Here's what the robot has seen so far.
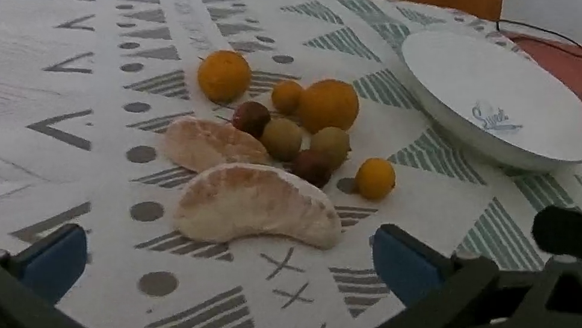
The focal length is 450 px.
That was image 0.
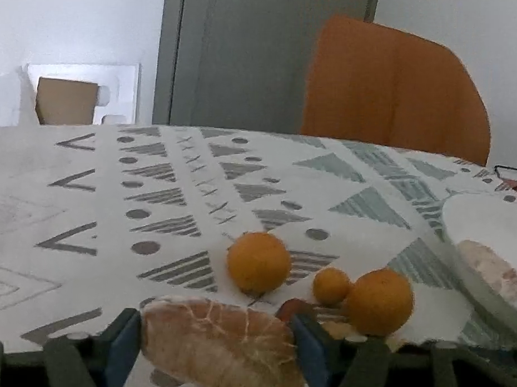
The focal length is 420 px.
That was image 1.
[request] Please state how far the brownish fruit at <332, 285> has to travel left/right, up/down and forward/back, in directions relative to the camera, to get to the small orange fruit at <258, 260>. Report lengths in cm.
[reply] 4.6cm left, 1.6cm up, 0.5cm back
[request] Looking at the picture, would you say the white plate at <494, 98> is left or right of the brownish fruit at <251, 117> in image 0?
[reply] right
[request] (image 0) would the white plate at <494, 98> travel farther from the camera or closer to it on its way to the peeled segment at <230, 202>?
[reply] closer
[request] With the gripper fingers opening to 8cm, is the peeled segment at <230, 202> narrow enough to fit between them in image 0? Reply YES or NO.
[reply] YES
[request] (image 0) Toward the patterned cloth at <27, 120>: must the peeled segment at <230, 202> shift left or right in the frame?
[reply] left
